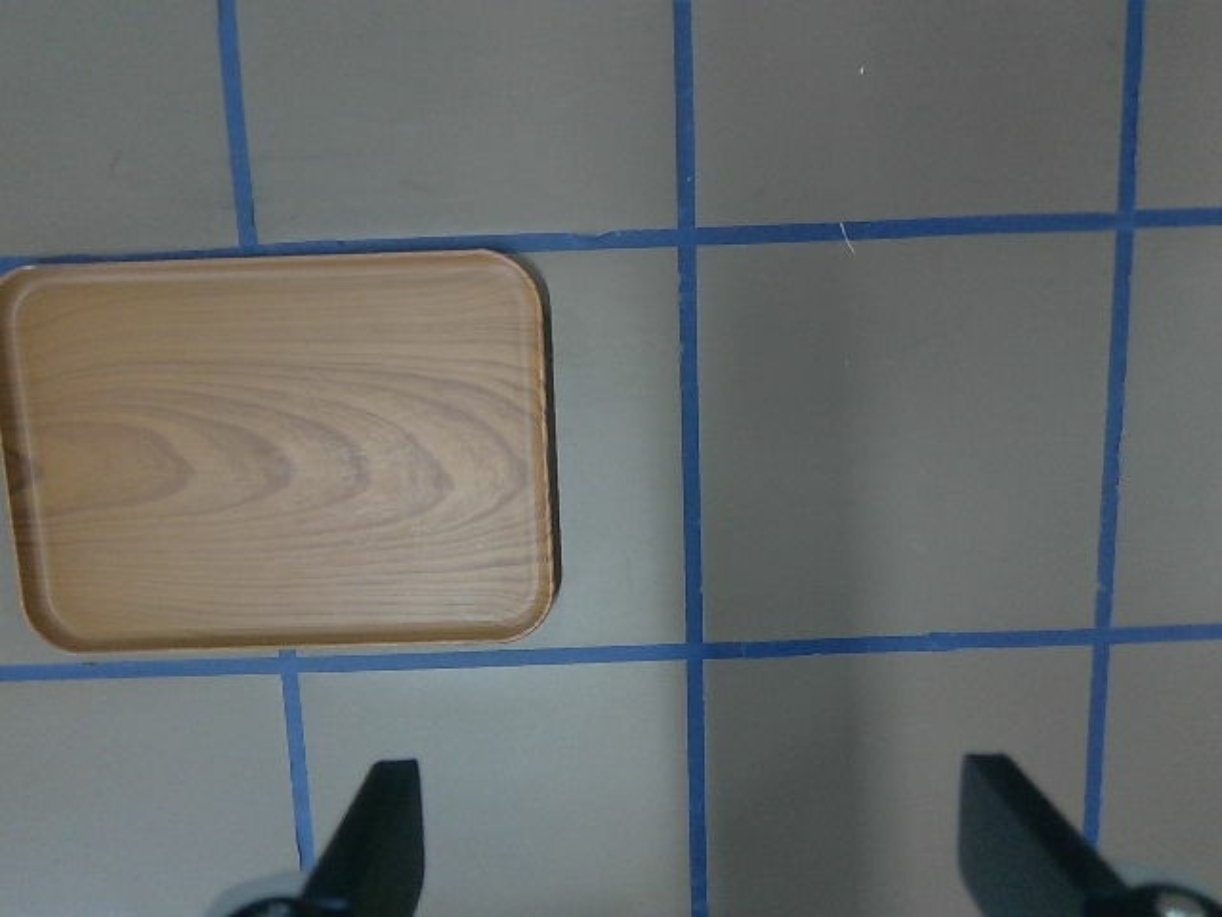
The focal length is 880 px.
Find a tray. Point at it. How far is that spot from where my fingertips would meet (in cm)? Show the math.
Where the fingertips would meet: pixel (684, 778), depth ≈ 16.0 cm
Tray: pixel (275, 449), depth ≈ 50.5 cm
Forward = object depth - fingertip depth = 50.5 - 16.0 = 34.5 cm
Right of the fingertips ≈ -20.8 cm
Down from the fingertips ≈ -6.2 cm
Total distance = √(forward² + right² + down²) = √(34.5² + (-20.8)² + (-6.2)²) = 40.8 cm
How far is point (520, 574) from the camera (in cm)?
51.7
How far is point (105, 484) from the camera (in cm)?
50.8
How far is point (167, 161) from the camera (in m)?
0.480
